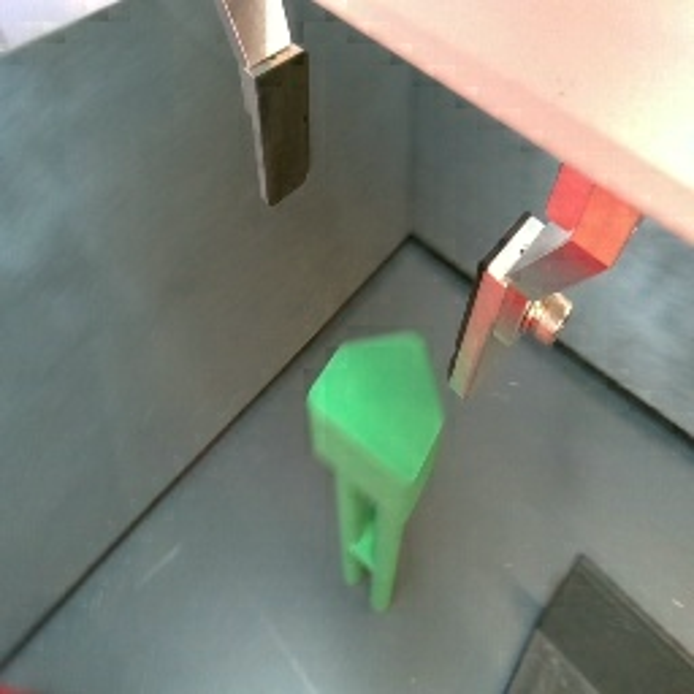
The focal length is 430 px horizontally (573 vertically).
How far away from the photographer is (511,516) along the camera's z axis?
270mm

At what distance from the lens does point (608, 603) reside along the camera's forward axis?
214 mm

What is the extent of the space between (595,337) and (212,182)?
28.7 cm

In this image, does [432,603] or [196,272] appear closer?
[432,603]

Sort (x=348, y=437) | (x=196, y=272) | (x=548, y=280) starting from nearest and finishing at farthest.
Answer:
(x=548, y=280) < (x=348, y=437) < (x=196, y=272)

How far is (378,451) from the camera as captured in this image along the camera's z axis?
0.128 metres

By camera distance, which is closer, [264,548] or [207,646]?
[207,646]

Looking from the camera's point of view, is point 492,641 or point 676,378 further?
point 676,378

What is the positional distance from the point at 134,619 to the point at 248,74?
23.9 centimetres

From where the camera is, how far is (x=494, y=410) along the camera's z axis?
0.306m

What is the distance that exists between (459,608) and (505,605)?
0.027 meters

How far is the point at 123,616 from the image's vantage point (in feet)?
0.818

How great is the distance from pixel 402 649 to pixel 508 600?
6.6 cm

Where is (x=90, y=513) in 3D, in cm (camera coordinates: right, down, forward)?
(-15.1, 7.5, 25.6)

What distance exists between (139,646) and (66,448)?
9.7cm

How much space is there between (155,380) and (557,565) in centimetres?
26.5

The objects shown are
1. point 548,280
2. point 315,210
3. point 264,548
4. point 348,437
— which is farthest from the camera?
point 315,210

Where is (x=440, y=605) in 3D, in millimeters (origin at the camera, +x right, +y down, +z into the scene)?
(59, 112, 247)

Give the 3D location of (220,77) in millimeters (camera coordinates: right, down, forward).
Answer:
(-83, -144, 296)

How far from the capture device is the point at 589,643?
8.64 inches

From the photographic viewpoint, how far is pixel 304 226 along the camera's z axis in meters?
0.328

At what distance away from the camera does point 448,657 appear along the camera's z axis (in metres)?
0.234

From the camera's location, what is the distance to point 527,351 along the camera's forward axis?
1.082ft
